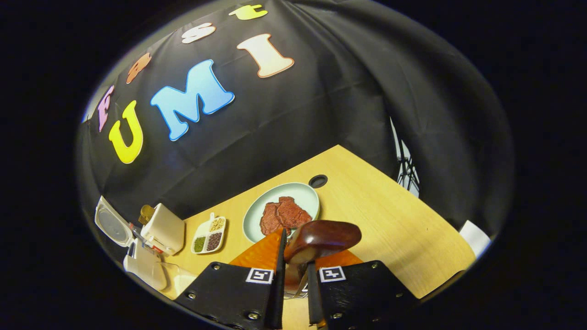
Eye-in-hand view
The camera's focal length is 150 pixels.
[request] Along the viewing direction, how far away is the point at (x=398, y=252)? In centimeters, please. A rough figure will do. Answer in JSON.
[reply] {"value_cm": 15}
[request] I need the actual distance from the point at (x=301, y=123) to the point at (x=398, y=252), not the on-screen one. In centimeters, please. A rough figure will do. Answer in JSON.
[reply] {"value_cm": 55}
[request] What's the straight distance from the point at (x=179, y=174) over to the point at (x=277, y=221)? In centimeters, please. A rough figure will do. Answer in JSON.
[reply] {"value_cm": 55}
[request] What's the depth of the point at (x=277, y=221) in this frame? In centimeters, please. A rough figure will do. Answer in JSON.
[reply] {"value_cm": 30}
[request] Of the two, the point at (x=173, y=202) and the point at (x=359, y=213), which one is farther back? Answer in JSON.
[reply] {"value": "point at (x=173, y=202)"}
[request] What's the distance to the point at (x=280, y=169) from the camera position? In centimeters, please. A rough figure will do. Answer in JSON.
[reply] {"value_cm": 63}
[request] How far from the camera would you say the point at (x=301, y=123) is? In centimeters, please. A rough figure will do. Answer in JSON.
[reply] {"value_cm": 56}
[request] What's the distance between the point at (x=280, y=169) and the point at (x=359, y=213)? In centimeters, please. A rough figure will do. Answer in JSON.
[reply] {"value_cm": 42}
